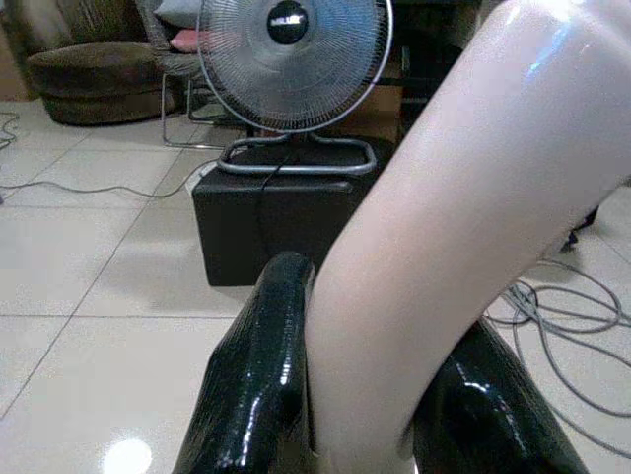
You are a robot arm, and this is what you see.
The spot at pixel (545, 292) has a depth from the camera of 40 in.
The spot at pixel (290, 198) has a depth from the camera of 36 in.
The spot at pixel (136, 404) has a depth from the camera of 31 in.
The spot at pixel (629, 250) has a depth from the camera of 47 in.
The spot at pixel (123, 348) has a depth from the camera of 35 in.
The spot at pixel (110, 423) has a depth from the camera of 29 in.
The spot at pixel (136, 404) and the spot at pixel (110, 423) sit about 2 in from each other.
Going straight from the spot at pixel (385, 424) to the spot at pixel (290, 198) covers 34 in.
